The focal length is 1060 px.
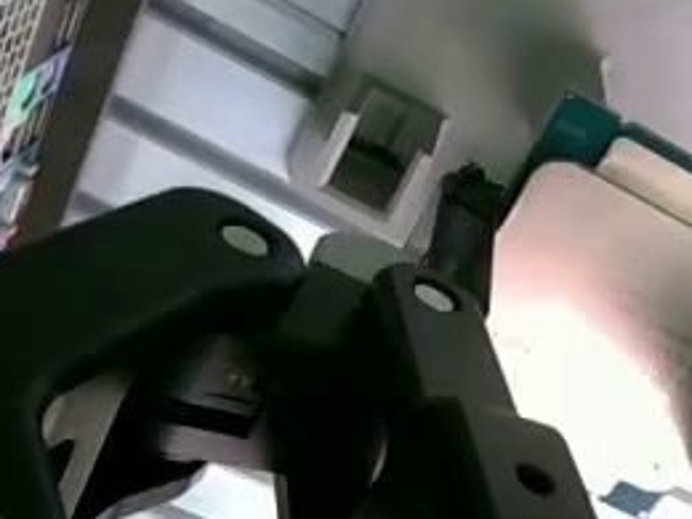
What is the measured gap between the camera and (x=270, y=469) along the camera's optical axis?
113 millimetres

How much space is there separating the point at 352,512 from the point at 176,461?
0.061ft

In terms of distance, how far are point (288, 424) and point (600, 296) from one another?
0.167 ft

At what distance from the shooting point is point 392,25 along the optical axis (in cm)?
34.7

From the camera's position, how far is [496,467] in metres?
0.09

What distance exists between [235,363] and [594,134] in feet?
0.20

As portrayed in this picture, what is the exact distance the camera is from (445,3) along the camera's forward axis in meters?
0.34

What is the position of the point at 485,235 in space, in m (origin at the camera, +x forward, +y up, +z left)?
(0.138, 0.003, -0.018)

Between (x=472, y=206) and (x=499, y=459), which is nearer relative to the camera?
(x=499, y=459)

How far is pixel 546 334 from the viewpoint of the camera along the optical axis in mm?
141

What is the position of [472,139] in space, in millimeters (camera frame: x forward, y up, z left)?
(358, 40, -43)

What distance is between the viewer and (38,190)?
0.37m

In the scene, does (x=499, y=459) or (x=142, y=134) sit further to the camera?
(x=142, y=134)

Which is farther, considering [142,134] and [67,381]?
[142,134]

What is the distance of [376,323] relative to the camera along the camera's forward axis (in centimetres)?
11.0

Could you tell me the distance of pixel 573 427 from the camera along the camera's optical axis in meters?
0.14

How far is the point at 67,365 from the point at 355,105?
26.9 centimetres

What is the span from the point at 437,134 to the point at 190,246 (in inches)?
9.71

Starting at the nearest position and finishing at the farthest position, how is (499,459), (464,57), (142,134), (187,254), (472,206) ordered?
(499,459) < (187,254) < (472,206) < (464,57) < (142,134)

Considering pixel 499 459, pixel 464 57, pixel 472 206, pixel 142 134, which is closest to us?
pixel 499 459

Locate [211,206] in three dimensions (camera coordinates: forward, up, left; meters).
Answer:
(0.117, 0.005, 0.014)

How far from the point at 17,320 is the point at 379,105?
26.8cm

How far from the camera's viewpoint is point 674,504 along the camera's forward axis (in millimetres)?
417
